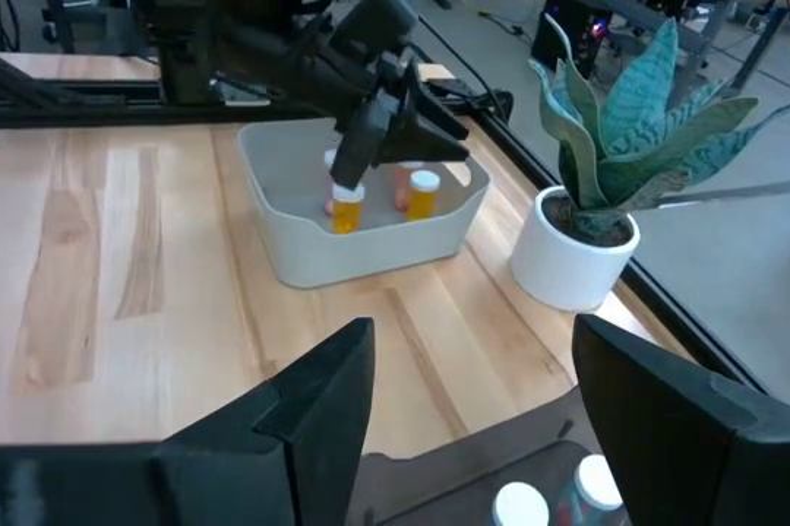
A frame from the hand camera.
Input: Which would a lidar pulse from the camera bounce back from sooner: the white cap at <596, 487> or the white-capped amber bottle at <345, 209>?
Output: the white cap
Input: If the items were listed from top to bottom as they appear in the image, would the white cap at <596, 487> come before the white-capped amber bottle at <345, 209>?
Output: no
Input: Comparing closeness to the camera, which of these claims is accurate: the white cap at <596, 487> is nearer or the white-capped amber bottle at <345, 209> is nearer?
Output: the white cap is nearer
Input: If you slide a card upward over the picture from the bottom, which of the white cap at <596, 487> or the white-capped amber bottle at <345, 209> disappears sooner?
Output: the white cap
